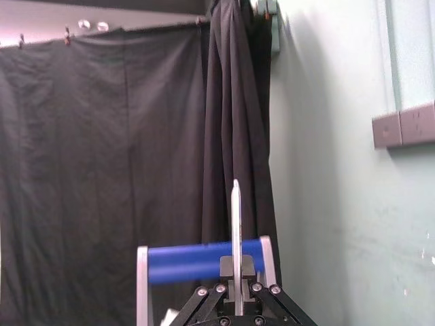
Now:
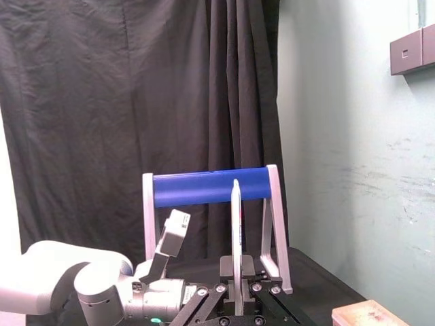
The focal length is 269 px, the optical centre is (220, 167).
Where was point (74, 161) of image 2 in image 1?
[66, 214]
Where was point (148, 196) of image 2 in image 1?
[142, 272]
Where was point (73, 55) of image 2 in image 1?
[74, 111]
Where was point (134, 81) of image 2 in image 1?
[131, 137]
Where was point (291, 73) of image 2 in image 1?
[283, 132]
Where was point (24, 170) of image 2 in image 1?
[13, 222]
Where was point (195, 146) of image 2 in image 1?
[189, 202]
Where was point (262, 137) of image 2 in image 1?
[255, 199]
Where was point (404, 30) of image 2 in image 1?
[383, 108]
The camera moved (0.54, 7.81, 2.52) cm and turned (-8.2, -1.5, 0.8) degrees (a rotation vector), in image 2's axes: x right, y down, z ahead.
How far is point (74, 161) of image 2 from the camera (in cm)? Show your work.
Same point in image 1: (66, 214)
Lens distortion: small
Without the rotation = (66, 214) rotated by (8.2, 1.5, -0.8) degrees = (78, 177)
Disparity in y = 177 − 161 = 16 px
Pixels from centre = 177 − 167 = 10 px
Depth = (focal length × move down − pixels from centre × move ahead) ÷ disparity = (269 × 7.81 − 10 × 2.52) ÷ 16 = (2100.89 − 25.2) ÷ 16 = 2075.69 ÷ 16 = 129.7 cm
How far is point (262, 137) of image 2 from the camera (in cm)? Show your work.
Same point in image 1: (255, 199)
Lens distortion: small
Without the rotation = (255, 199) rotated by (8.2, 1.5, -0.8) degrees = (262, 160)
Disparity in y = 160 − 137 = 23 px
Pixels from centre = 160 − 167 = -7 px
Depth = (focal length × move down − pixels from centre × move ahead) ÷ disparity = (269 × 7.81 − (-7) × 2.52) ÷ 23 = (2100.89 − (-17.64)) ÷ 23 = 2118.53 ÷ 23 = 92.1 cm
